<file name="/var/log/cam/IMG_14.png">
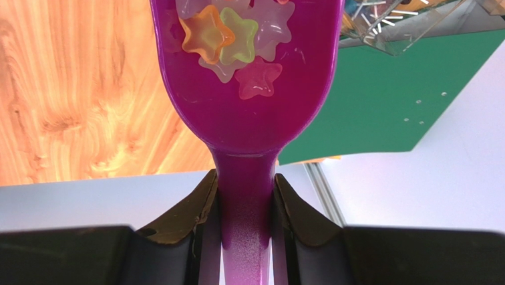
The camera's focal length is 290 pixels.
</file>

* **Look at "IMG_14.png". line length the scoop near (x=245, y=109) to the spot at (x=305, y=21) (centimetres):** 3
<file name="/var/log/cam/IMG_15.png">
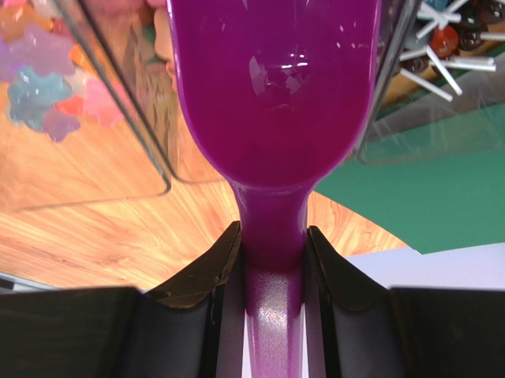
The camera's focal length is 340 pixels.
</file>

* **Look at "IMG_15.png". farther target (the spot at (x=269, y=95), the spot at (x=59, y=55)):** spot at (x=59, y=55)
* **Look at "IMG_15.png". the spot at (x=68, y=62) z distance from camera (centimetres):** 14
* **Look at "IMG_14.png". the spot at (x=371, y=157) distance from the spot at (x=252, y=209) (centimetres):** 64
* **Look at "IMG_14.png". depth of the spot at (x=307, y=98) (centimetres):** 9
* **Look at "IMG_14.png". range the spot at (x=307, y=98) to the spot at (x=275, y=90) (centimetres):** 1
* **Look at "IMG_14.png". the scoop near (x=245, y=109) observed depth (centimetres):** 10
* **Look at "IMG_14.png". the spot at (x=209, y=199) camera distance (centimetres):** 9
